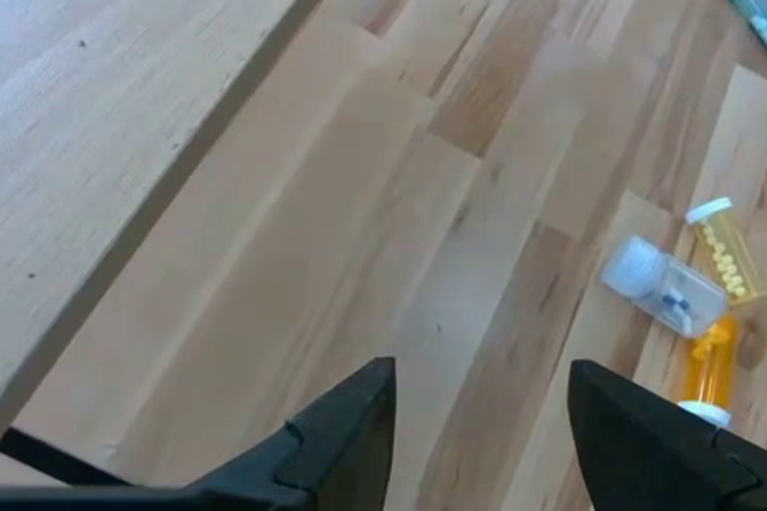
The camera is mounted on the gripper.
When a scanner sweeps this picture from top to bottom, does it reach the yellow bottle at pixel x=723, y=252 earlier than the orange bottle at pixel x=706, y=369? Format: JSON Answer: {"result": "yes"}
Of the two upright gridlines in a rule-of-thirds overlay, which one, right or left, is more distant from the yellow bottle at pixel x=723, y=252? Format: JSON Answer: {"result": "left"}
